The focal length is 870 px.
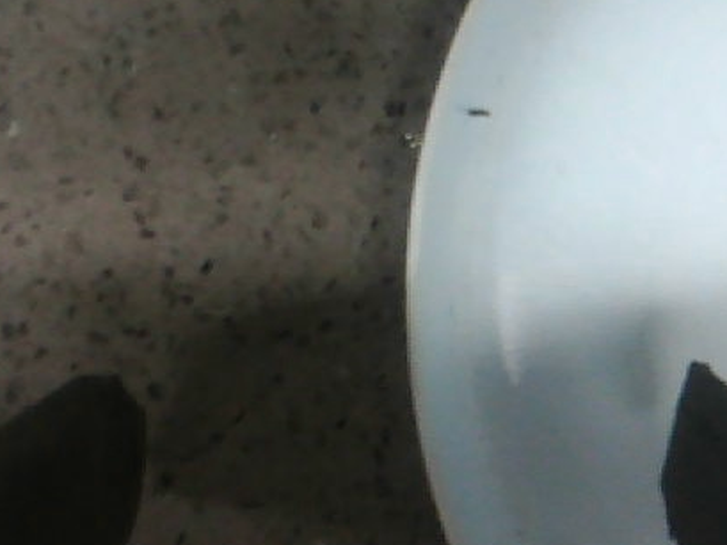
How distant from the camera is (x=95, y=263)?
0.432 ft

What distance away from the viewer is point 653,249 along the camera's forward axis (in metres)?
0.136

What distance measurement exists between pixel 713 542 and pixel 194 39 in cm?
9.9

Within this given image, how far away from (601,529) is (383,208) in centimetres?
6.1

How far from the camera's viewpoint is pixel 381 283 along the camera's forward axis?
134 mm

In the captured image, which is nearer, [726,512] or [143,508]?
[726,512]

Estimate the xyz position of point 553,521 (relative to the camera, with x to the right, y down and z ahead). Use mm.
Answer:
(29, 38, 132)

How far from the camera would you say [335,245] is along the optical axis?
0.439ft

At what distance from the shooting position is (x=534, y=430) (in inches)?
5.30

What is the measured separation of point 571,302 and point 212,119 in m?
0.062

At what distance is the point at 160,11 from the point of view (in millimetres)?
132

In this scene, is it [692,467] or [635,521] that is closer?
[692,467]

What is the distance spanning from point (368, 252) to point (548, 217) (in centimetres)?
2.9

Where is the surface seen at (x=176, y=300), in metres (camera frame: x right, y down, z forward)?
(-0.028, 0.004, 0.132)

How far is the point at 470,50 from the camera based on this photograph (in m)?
0.118

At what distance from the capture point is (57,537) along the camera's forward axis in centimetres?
9.4

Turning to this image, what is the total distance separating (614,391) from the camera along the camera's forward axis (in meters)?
0.136

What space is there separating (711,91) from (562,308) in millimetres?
42

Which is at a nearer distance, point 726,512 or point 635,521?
point 726,512

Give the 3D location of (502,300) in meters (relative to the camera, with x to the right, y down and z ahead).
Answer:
(0.021, 0.004, 0.133)

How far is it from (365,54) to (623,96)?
0.041 meters
